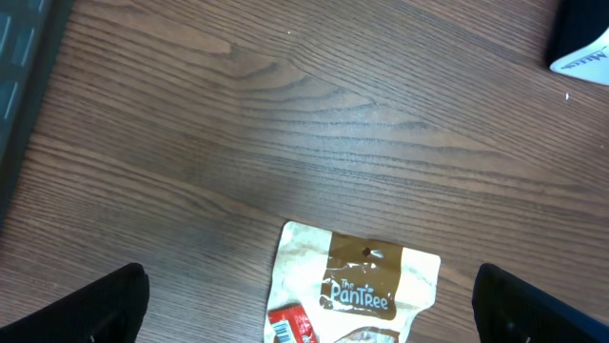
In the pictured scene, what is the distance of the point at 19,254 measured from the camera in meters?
0.253

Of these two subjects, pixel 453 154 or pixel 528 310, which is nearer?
pixel 528 310

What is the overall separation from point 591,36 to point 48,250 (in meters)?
0.476

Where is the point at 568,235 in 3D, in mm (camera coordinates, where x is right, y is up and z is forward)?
(267, -64, 311)

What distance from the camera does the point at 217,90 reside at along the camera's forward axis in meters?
0.258

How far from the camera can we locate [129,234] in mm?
262

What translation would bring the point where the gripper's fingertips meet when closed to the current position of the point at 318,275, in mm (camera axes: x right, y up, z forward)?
(12, -61, 189)

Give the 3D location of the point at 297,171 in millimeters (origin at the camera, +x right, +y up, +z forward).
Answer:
(-8, 1, 273)

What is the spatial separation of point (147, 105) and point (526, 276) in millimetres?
393

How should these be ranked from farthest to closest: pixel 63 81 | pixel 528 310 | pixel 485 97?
pixel 485 97
pixel 63 81
pixel 528 310

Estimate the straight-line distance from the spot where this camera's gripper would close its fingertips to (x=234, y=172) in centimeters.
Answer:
18.5

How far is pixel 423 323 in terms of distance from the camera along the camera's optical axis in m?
0.302

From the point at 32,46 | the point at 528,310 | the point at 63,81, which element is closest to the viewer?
the point at 528,310

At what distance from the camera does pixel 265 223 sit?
0.274m

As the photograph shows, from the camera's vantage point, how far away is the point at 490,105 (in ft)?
0.943

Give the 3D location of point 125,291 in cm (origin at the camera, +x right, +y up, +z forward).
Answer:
(-5.0, -3.3, 8.4)

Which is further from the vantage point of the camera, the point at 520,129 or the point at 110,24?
the point at 520,129

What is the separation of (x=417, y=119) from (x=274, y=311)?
8.58 inches

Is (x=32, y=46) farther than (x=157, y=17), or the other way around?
(x=157, y=17)

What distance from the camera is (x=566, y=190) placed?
30.5 cm

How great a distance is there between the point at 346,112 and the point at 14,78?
0.236 meters

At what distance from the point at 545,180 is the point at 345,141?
0.676 ft

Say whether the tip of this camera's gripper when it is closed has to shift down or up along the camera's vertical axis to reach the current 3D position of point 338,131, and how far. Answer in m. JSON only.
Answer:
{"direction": "up", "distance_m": 0.070}

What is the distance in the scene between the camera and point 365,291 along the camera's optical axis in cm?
29.1

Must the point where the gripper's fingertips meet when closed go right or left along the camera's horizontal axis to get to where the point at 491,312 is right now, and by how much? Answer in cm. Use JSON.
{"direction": "right", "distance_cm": 5.0}

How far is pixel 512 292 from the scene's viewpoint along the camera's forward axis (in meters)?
0.075

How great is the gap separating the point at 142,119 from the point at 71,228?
0.109 m
